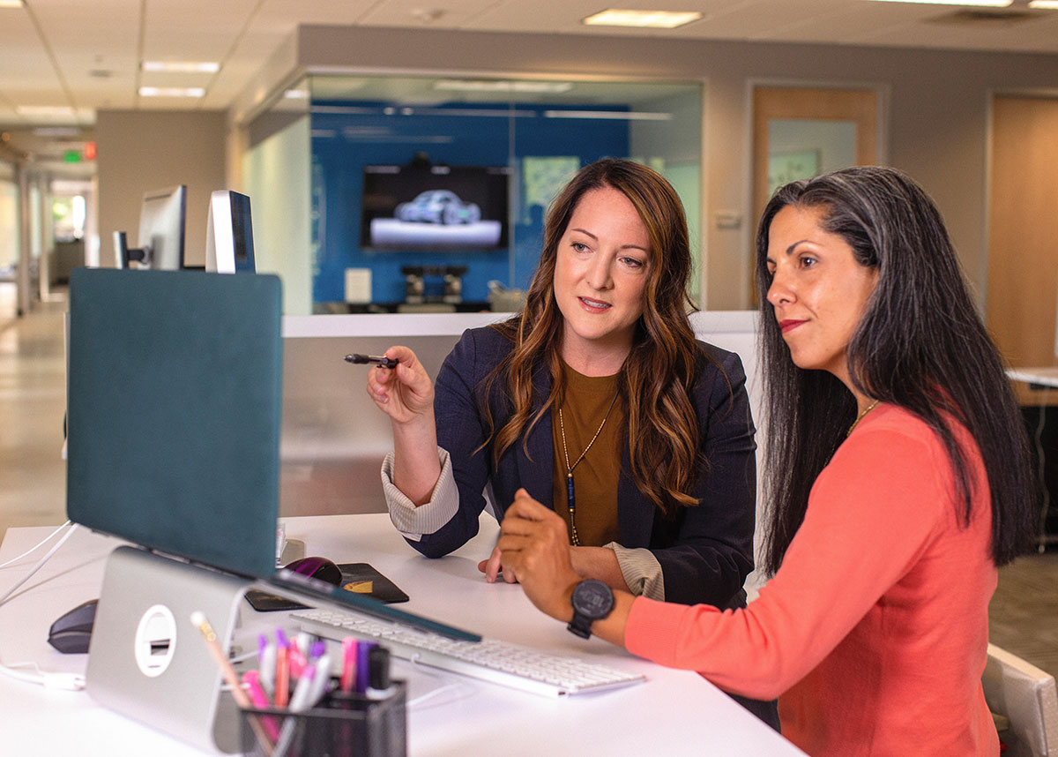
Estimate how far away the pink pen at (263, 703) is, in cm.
87.5
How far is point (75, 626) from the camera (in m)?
1.324
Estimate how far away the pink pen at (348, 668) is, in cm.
86.5
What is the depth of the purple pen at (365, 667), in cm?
86.8
